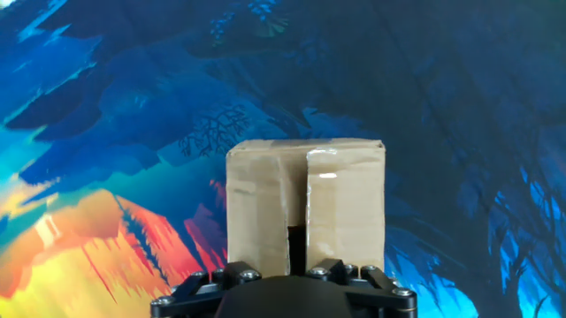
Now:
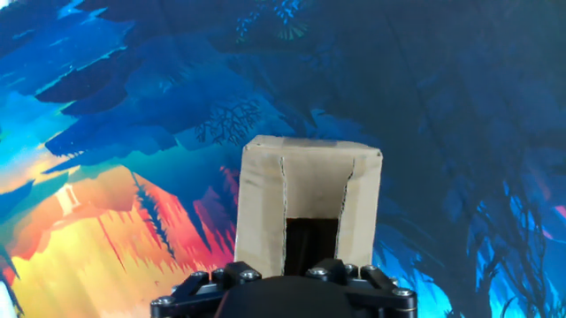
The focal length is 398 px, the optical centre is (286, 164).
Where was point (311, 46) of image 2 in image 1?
[295, 41]
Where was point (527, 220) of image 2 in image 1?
[551, 208]
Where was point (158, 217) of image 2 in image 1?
[147, 241]
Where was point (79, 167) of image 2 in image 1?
[57, 195]
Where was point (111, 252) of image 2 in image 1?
[100, 285]
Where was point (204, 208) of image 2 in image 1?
[197, 227]
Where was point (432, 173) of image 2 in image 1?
[440, 166]
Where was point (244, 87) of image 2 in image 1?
[226, 92]
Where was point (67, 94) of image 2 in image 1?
[37, 121]
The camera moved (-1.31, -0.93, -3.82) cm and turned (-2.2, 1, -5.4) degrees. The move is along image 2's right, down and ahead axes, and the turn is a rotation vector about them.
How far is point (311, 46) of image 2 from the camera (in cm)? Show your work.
Same point in image 1: (295, 41)
Lens distortion: small
Corrected for the turn = (295, 41) rotated by (2.2, -1, 5.4) degrees = (301, 25)
Parallax in y = 25 - 46 = -21 px
Pixels from centre = 25 - 164 = -139 px
Depth = (focal length · move down - pixels from centre · move ahead) / parallax = (398 · (-0.93) - (-139) · (-3.82)) / (-21) = (-370.14 - 530.98) / (-21) = -901.12 / (-21) = 42.9 cm
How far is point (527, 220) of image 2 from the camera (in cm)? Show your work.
Same point in image 1: (551, 208)
Lens distortion: small
Corrected for the turn = (551, 208) rotated by (2.2, -1, 5.4) degrees = (535, 216)
Parallax in x = 535 - 527 = 8 px, too small to triangulate
Depth by eye ≈ 46.1 cm
